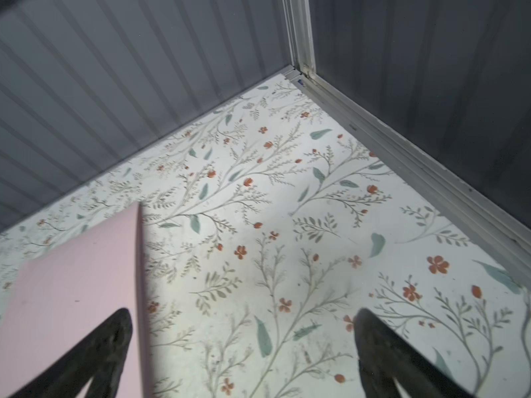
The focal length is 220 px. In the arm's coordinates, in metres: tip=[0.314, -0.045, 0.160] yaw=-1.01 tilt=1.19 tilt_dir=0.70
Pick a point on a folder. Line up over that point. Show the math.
Folder: pixel (74, 293)
Spot straight below the gripper: (295, 359)
Offset right in the picture ~ -0.322 m
Offset up in the picture ~ 0.090 m
Picture right, in the arm's axes = (cos(yaw), sin(yaw)) = (cos(-1.01), sin(-1.01)) = (0.532, -0.847)
Picture up, in the arm's axes = (-sin(yaw), cos(yaw)) = (0.847, 0.532)
Move = offset right * picture right + offset up * picture up = -0.322 * (0.532, -0.847) + 0.090 * (0.847, 0.532) = (-0.095, 0.321) m
Target = tip + move = (0.314, -0.045) + (-0.095, 0.321) = (0.219, 0.276) m
Distance to move = sqrt((-0.095)**2 + 0.321**2) = 0.335 m
Already lined up (within 0.02 m)? 0.335 >= 0.02, so no
